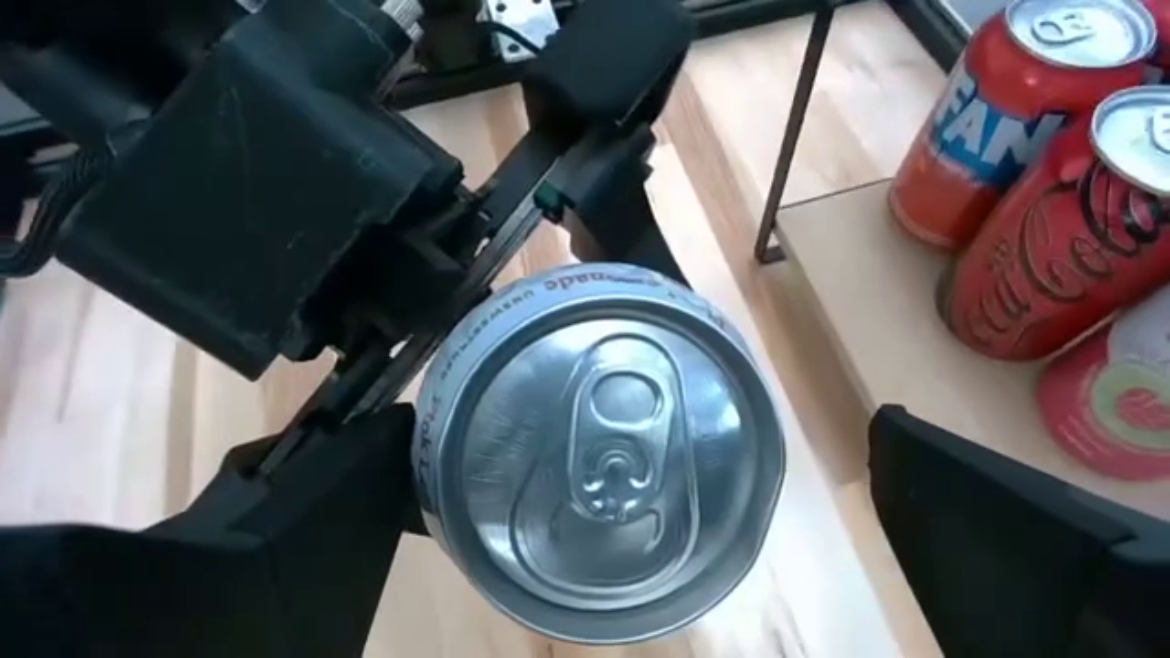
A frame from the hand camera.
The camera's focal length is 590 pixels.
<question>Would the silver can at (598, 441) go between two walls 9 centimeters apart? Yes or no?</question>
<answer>yes</answer>
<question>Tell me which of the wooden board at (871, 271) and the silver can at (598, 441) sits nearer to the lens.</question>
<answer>silver can</answer>
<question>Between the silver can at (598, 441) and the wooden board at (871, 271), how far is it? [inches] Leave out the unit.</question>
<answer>11.5</answer>
